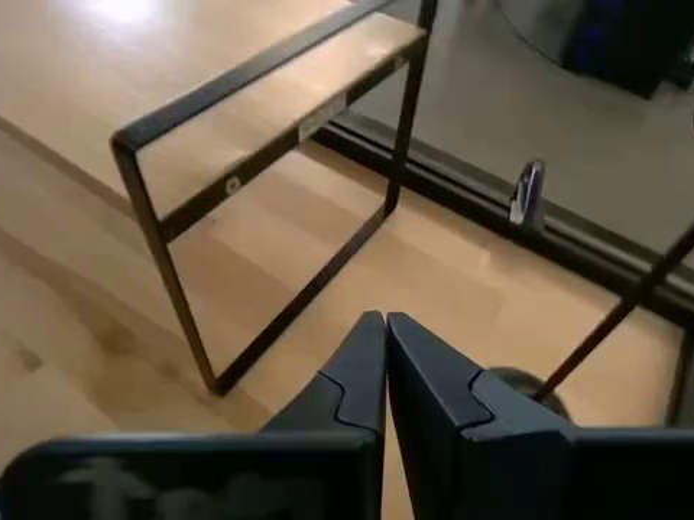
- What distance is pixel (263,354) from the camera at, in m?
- 0.293 metres
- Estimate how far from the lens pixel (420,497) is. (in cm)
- 8.1 centimetres
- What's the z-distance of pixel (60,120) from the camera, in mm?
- 193 millimetres
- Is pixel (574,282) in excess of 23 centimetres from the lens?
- yes
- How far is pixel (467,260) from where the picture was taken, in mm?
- 355 millimetres
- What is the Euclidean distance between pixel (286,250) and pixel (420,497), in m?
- 0.276 metres
